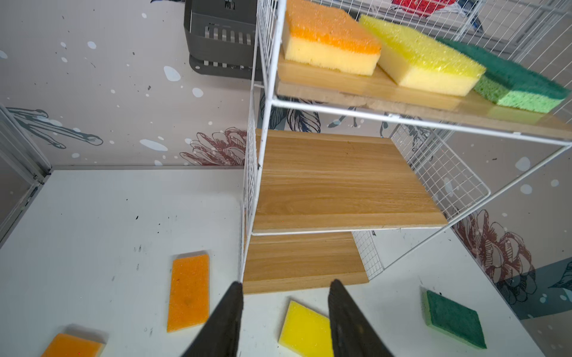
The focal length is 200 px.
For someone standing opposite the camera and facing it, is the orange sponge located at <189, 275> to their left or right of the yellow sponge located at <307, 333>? right
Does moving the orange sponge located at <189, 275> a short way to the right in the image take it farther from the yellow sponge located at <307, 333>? no
